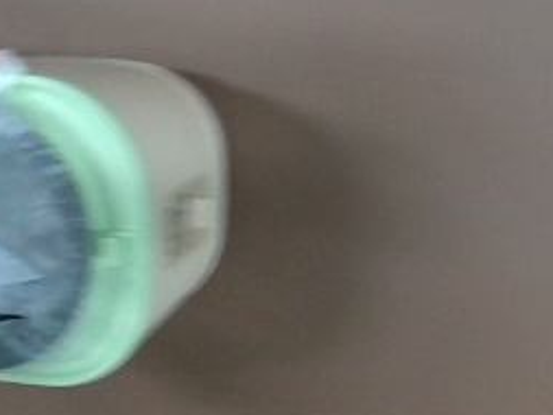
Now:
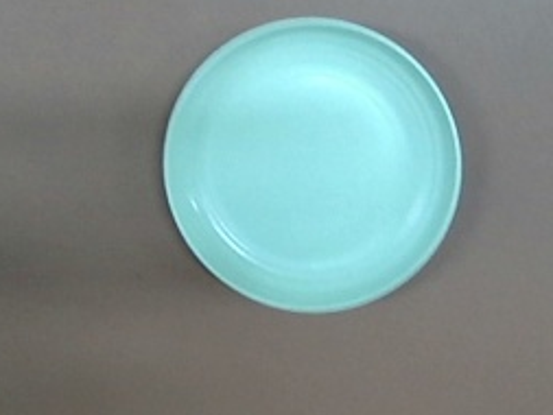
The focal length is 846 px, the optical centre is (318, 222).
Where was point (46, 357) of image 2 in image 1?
[465, 412]
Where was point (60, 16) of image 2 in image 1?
out of view
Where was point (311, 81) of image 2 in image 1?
out of view
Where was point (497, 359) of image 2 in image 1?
out of view
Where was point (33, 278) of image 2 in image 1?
[479, 326]
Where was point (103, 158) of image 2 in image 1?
out of view
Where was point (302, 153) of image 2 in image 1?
out of view
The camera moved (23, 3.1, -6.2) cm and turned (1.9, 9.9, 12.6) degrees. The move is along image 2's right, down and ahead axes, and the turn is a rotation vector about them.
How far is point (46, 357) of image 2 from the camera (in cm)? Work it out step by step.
Match in image 1: (465, 412)
Lens distortion: small
With the camera's turn undone = (465, 412) rotated by (-1.9, -9.9, -12.6) degrees = (359, 417)
Shift in x = 359 − 46 = 313 px
Pixels from centre = 359 − 318 = 41 px
Depth = (focal length × move right − pixels from centre × move ahead) / shift = (846 × 23 − 41 × (-6.2)) / 313 = (19458 − (-254.2)) / 313 = 19712.2 / 313 = 63.0 cm
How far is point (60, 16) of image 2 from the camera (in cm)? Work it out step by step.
Match in image 1: out of view, so can't triangulate
Depth by eye ≈ 56.7 cm
